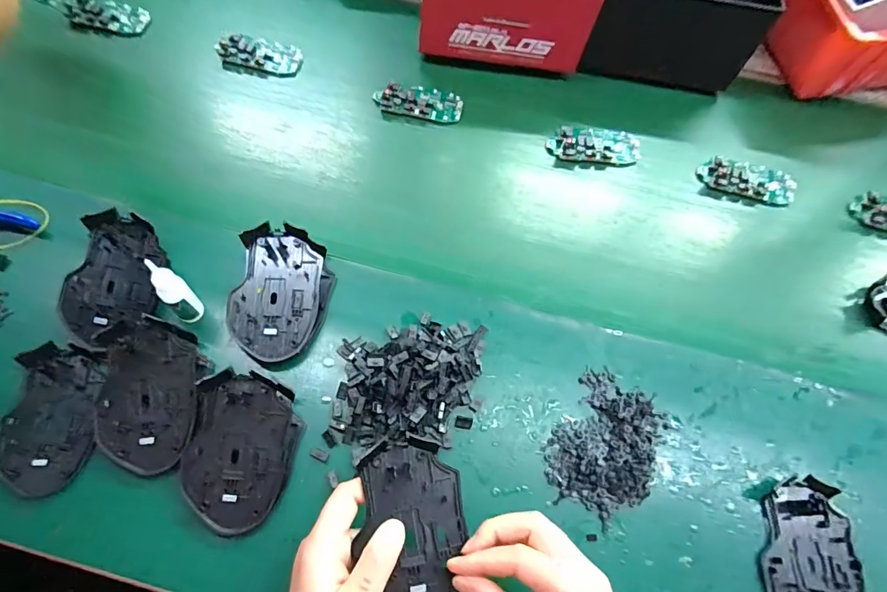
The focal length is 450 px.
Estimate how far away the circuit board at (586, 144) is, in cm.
49.0
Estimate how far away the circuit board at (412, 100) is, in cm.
50.1
